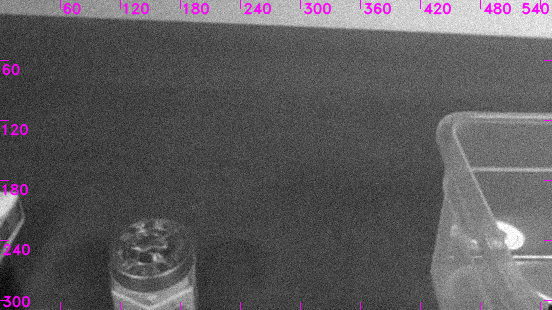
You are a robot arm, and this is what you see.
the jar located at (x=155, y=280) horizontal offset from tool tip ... Left 64 mm
